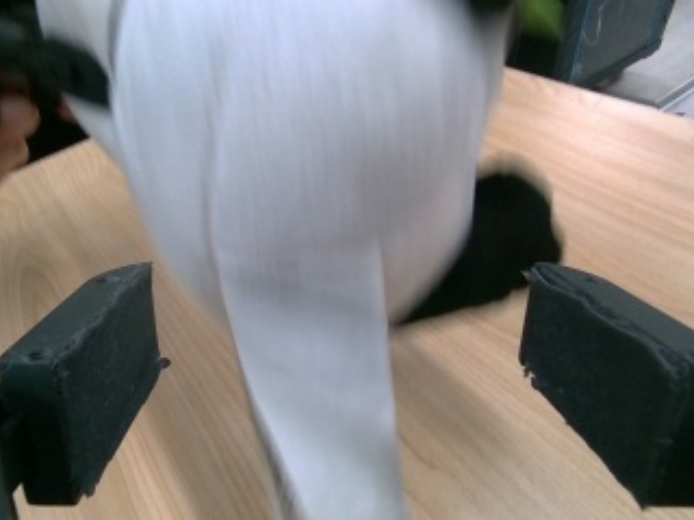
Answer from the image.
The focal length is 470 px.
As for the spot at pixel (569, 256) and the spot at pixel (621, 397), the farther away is the spot at pixel (569, 256).
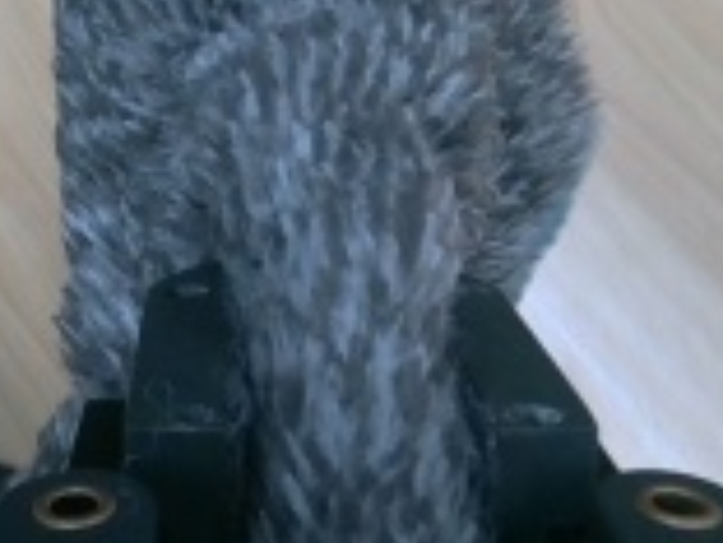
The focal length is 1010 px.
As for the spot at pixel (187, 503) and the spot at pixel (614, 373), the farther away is the spot at pixel (614, 373).
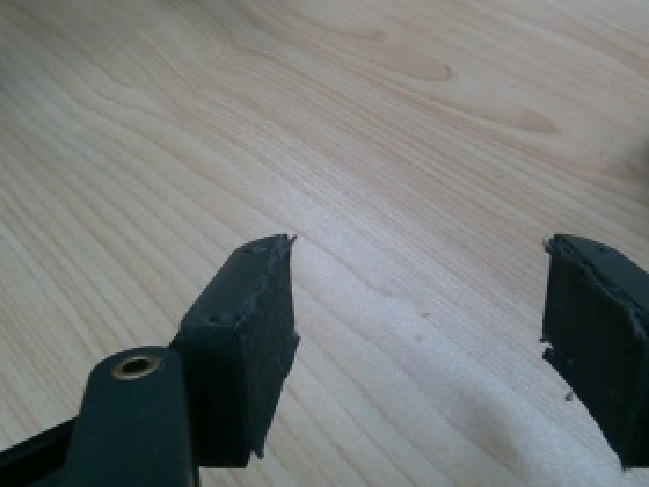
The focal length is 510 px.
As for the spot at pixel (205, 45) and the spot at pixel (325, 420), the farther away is the spot at pixel (205, 45).
